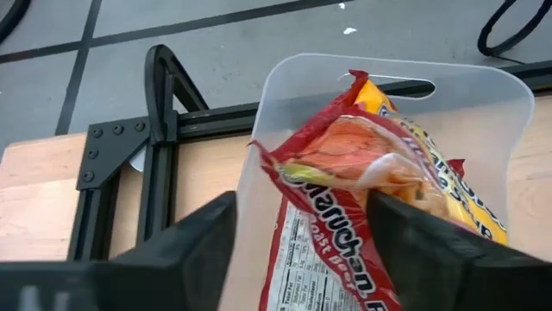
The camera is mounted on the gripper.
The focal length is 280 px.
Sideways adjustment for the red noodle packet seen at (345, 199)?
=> Right by 0.7 in
